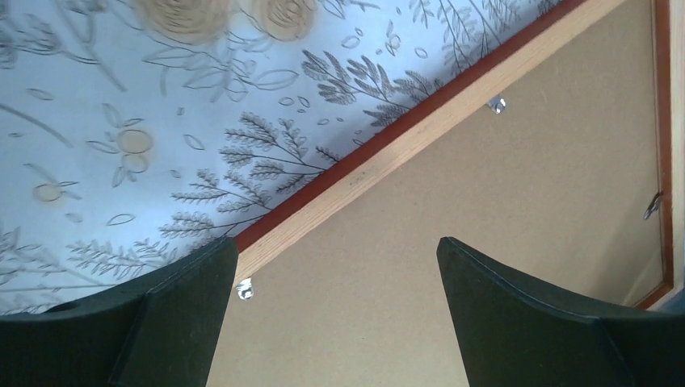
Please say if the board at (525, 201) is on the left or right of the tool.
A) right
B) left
A) right

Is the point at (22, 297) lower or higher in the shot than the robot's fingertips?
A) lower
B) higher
A) lower

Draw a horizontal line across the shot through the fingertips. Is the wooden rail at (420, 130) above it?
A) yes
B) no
A) yes

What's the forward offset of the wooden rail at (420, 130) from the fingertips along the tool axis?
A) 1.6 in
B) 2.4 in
B) 2.4 in

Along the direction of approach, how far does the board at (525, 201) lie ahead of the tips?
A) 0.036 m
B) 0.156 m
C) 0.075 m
C) 0.075 m

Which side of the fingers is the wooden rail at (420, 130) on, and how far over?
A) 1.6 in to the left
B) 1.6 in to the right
B) 1.6 in to the right

